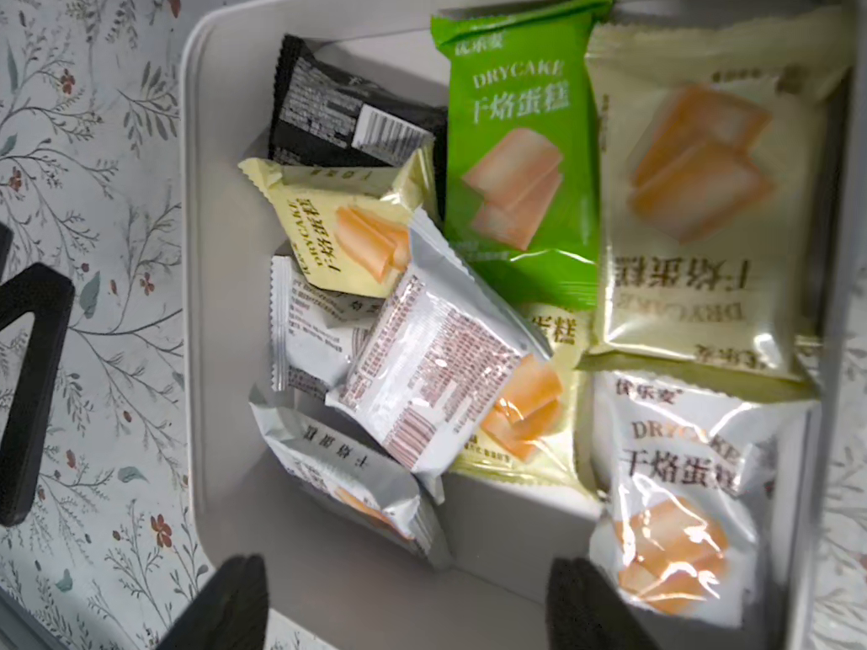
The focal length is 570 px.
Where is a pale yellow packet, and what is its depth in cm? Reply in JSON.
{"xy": [344, 213], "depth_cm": 18.5}
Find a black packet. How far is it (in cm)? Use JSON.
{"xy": [344, 121], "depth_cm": 20.1}
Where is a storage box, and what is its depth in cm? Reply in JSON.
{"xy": [445, 630], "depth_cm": 18.6}
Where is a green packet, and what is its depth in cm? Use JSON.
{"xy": [523, 160], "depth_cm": 15.9}
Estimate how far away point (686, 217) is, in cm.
13.0
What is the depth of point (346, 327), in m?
0.206
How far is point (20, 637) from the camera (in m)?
0.451
